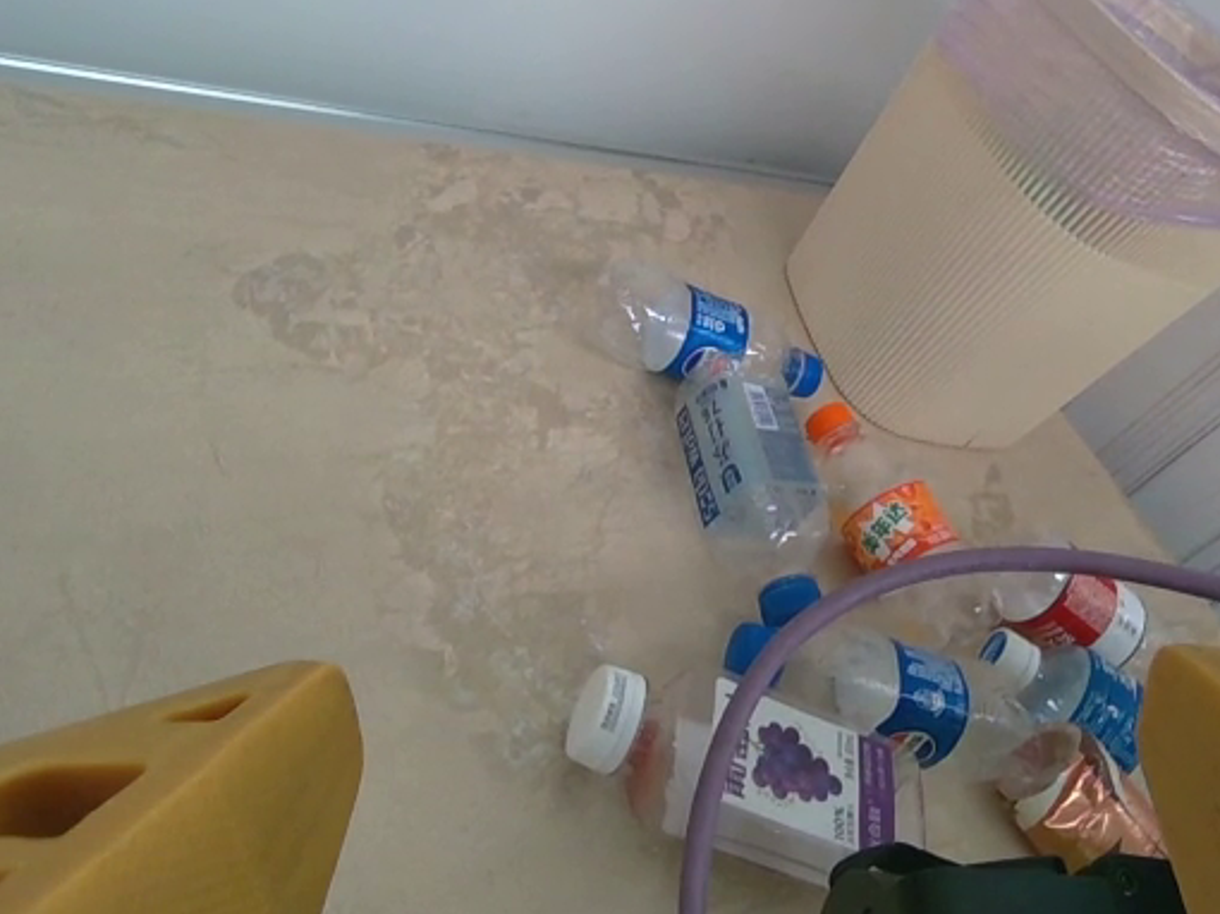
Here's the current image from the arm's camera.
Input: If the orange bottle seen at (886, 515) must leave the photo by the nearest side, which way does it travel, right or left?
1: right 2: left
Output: 1: right
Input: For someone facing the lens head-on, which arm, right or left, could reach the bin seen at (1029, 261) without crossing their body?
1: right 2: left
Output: 2: left
